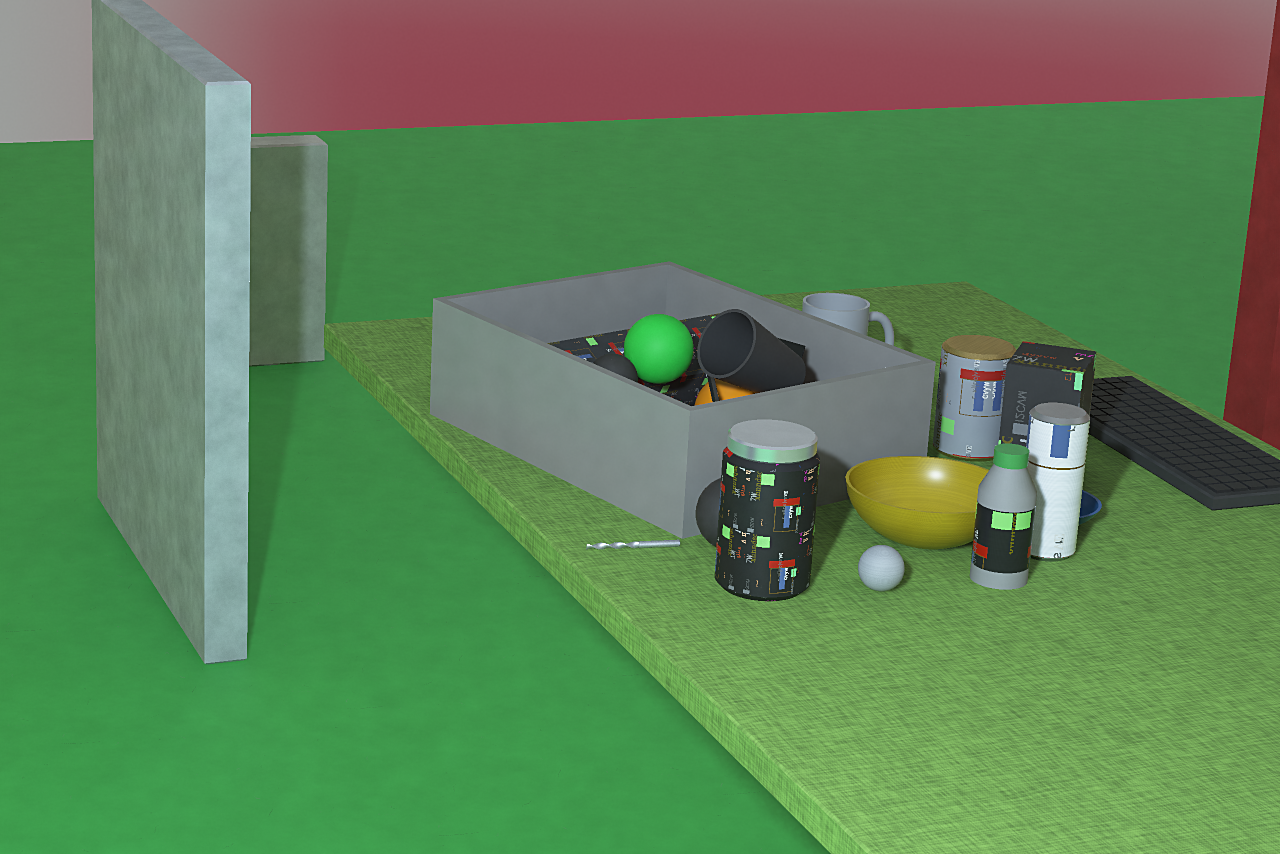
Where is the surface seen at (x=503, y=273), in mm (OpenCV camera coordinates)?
(-295, -331, 5811)

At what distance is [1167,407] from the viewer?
109.80 inches

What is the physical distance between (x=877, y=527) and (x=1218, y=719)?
408mm

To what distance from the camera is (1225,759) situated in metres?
2.019

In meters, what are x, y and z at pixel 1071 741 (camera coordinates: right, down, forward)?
(0.326, 0.238, 2.035)

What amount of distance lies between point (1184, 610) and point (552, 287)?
763mm

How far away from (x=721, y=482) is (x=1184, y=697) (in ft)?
1.385

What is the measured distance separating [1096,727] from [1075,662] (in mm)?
124

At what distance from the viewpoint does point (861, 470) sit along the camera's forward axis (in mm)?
2461

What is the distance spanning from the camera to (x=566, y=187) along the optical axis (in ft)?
21.608

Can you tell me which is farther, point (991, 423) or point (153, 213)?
point (153, 213)

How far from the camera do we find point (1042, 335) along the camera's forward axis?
3.073 meters

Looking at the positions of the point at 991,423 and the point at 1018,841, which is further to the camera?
the point at 991,423

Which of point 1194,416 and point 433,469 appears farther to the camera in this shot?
point 433,469

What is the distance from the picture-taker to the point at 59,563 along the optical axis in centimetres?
411.1

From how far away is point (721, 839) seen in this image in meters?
3.364

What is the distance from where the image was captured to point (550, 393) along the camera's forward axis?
2.521 m
